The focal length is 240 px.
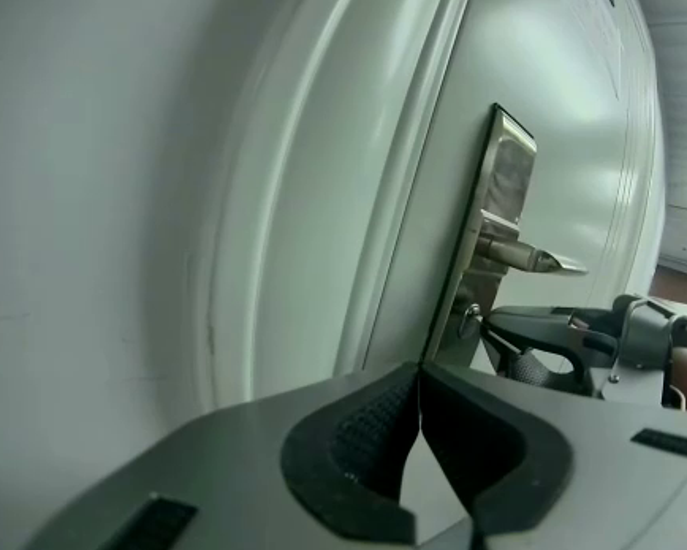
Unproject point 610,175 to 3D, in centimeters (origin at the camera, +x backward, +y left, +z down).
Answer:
(-26.0, -52.3, -19.6)

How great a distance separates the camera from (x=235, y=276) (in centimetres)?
11.9

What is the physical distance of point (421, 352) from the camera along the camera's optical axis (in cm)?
21.4

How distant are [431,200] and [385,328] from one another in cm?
10.9

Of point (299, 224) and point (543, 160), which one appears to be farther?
point (543, 160)

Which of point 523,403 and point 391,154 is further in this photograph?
point 391,154

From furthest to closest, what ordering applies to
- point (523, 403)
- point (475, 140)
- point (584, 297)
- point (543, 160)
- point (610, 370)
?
point (584, 297), point (543, 160), point (475, 140), point (610, 370), point (523, 403)

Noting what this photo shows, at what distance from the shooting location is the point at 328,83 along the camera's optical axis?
0.100 m

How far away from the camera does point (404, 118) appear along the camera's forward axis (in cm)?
13.1

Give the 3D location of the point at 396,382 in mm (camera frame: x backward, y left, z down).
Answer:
(-87, -19, 42)

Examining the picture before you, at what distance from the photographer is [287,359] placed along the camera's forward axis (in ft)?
0.501

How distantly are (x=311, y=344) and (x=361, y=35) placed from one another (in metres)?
0.186

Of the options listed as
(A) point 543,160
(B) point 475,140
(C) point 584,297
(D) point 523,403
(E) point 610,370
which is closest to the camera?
(D) point 523,403

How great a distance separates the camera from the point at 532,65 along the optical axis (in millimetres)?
141

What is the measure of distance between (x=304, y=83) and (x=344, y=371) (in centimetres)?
18.9

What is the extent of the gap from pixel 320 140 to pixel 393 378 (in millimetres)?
115

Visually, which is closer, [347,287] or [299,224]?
[299,224]

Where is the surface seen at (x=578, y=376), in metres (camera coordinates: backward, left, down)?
(-0.114, -0.162, 0.082)

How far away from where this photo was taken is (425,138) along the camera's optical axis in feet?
0.479

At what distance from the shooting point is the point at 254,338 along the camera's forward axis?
13.6 centimetres

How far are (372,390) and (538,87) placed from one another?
0.318 m

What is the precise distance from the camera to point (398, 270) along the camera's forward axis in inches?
6.95
